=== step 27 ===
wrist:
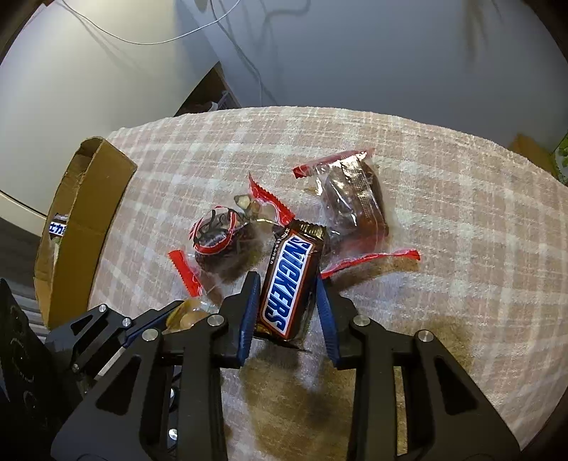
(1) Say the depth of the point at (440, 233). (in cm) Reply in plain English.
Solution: The camera is separated from the point at (440, 233) by 11.5 centimeters.
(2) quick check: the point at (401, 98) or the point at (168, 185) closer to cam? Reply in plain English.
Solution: In the depth comparison of the point at (401, 98) and the point at (168, 185), the closer one is the point at (168, 185).
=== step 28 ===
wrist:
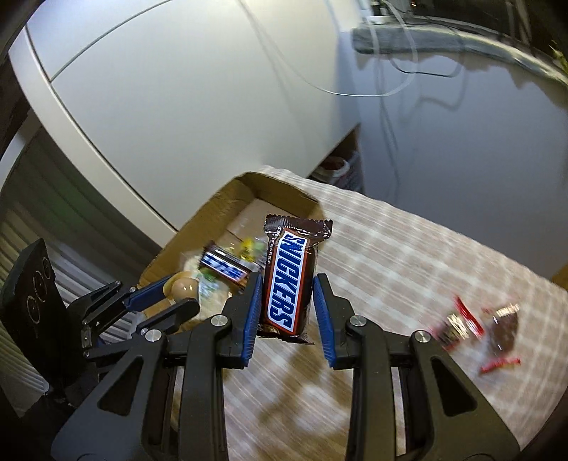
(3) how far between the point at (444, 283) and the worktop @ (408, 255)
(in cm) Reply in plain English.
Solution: The straight-line distance between the point at (444, 283) and the worktop @ (408, 255) is 5.9 centimeters.
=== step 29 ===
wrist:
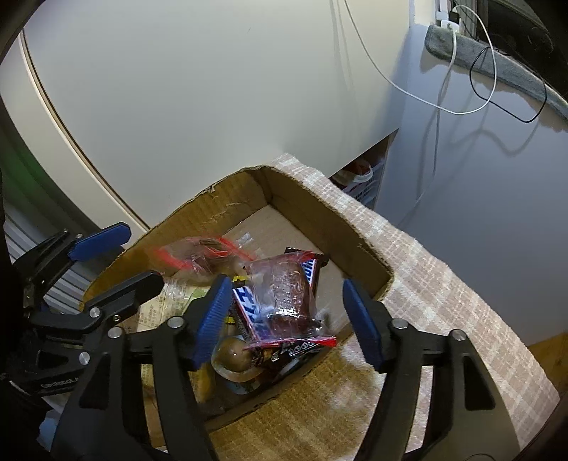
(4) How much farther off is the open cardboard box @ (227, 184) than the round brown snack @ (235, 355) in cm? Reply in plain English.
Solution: The distance from the camera to the open cardboard box @ (227, 184) minus the distance to the round brown snack @ (235, 355) comes out to 7.2 centimeters.
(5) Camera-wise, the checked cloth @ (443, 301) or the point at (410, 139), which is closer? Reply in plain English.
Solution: Between the checked cloth @ (443, 301) and the point at (410, 139), the one that comes first in depth is the checked cloth @ (443, 301).
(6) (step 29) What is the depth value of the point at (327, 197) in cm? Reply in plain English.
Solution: The distance from the camera to the point at (327, 197) comes out to 25.0 centimeters.
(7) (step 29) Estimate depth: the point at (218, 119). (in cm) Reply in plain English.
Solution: The distance between the lens and the point at (218, 119) is 22.4 centimeters.
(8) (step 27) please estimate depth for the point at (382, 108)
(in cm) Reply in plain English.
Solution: Relative to the camera, the point at (382, 108) sits at a depth of 54.2 centimeters.
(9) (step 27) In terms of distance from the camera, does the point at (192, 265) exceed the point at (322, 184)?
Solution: Yes
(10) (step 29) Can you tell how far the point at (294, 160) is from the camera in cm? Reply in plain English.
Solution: As far as I can tell, the point at (294, 160) is 29.7 centimeters from the camera.
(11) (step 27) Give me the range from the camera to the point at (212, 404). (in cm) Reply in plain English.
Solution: The estimated depth of the point at (212, 404) from the camera is 4.0 centimeters.
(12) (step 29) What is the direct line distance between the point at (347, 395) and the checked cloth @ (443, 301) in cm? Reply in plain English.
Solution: A straight line from the point at (347, 395) to the checked cloth @ (443, 301) would be 12.5 centimeters long.
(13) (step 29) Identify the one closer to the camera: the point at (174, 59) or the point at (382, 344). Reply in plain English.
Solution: The point at (174, 59) and the point at (382, 344) differ in depth, and the closer of them is the point at (382, 344).
